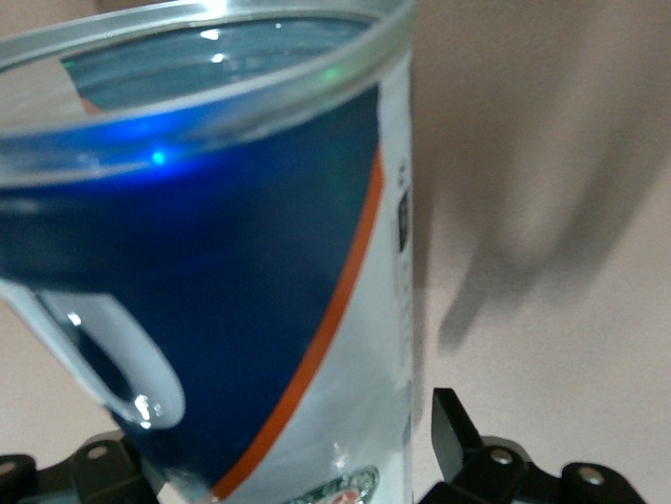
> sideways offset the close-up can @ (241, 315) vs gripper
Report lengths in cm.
1.2 cm left.
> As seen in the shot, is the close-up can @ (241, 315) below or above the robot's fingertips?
Above.
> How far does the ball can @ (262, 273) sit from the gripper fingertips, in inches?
About 3.6 in.
